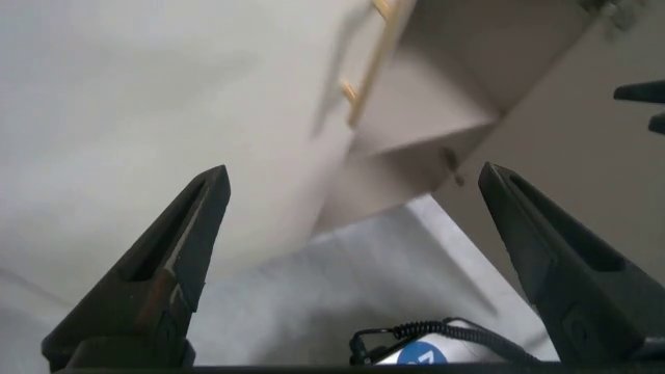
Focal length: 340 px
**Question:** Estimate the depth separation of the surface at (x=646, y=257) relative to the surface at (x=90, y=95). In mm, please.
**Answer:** The depth of the surface at (x=646, y=257) exceeds that of the surface at (x=90, y=95) by 314 mm.

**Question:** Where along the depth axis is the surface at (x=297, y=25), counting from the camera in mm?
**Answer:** Measured from the camera, the surface at (x=297, y=25) is 236 mm away.

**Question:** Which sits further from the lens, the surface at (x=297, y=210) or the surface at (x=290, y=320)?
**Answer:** Between the surface at (x=290, y=320) and the surface at (x=297, y=210), the more distant from the lens is the surface at (x=290, y=320).

